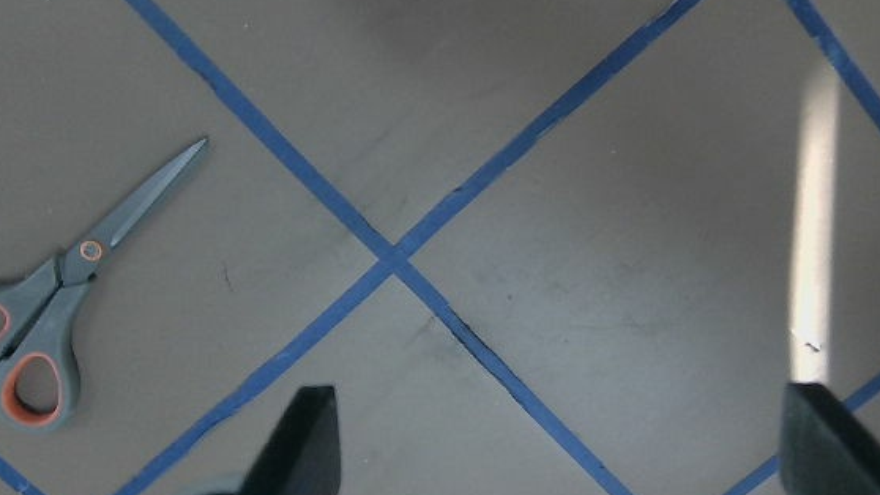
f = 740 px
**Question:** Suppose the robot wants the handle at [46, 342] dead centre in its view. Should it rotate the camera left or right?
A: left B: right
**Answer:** A: left

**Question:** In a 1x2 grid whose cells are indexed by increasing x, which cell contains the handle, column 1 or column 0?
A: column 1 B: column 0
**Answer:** B: column 0

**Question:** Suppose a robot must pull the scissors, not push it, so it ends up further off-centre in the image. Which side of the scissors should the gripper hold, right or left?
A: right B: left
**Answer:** B: left

